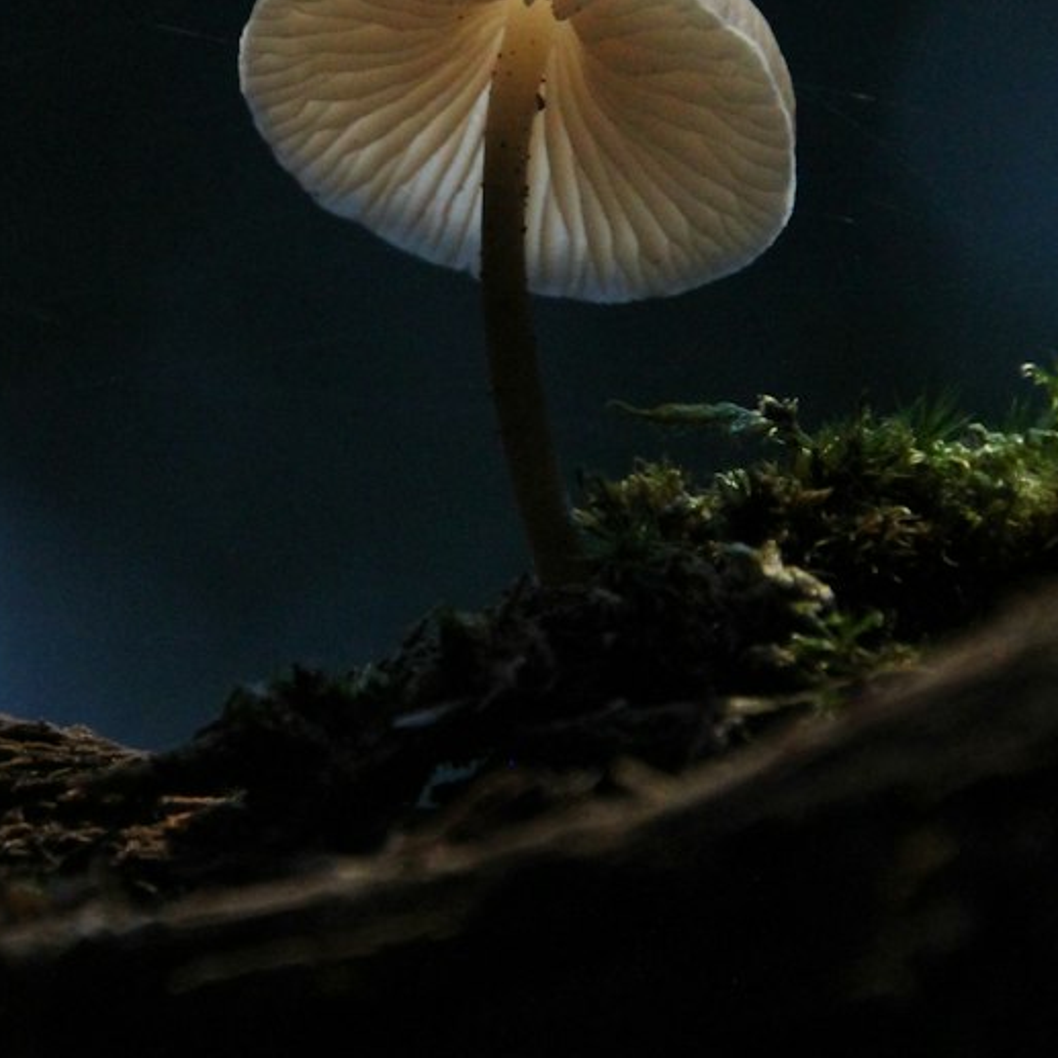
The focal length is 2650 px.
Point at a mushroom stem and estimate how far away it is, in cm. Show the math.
Position in the image: (512, 289)
Opposite edges: (512, 7), (541, 578)
Size in pixels = √((541 - 512)² + (578 - 7)²) = 572 px
True size ≈ 2.3 cm
Distance = focal length × true size / size in pixels = 2650 × 2.3 / 572 = 10.7 cm
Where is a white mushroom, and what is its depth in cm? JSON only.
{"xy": [526, 107], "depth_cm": 10.9}
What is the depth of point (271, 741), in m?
0.080
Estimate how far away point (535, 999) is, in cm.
5.9
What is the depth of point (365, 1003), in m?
0.060
